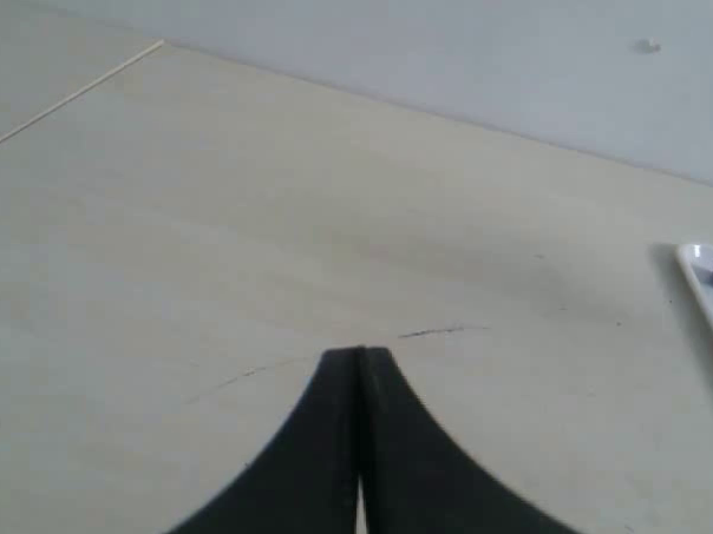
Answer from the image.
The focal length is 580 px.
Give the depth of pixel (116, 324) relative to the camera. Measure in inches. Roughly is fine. About 13 in.
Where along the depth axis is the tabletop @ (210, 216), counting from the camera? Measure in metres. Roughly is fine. Somewhere near 0.42 m.
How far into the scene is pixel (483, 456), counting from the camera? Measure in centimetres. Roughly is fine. 31 cm or so.
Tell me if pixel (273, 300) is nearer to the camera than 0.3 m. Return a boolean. False
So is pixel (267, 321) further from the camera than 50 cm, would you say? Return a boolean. False
